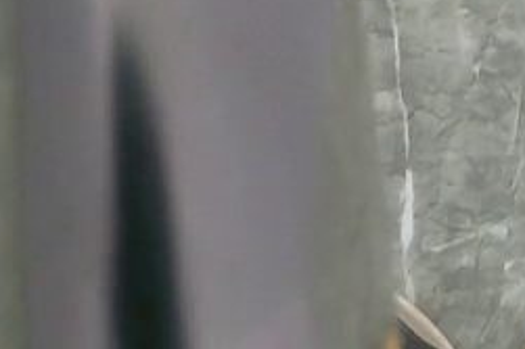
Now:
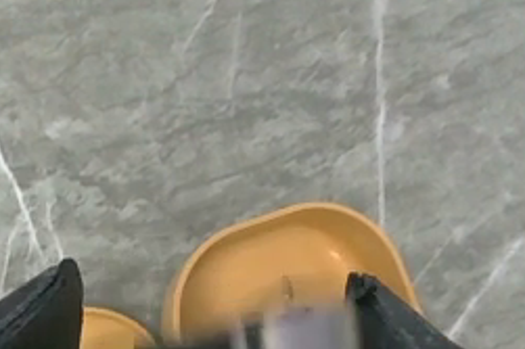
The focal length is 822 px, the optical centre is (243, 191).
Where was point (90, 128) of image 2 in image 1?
out of view
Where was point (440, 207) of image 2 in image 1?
out of view
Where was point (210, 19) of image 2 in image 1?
out of view
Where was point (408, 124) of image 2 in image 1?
out of view
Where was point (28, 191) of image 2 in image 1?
out of view
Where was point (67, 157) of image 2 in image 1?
out of view
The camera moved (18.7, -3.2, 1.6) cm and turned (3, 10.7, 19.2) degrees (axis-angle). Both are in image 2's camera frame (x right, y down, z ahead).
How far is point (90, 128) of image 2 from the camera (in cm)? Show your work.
Same point in image 1: out of view, so can't triangulate
Depth by eye ≈ 36.9 cm
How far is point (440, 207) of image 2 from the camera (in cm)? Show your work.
Same point in image 1: out of view, so can't triangulate
Depth by eye ≈ 40.6 cm
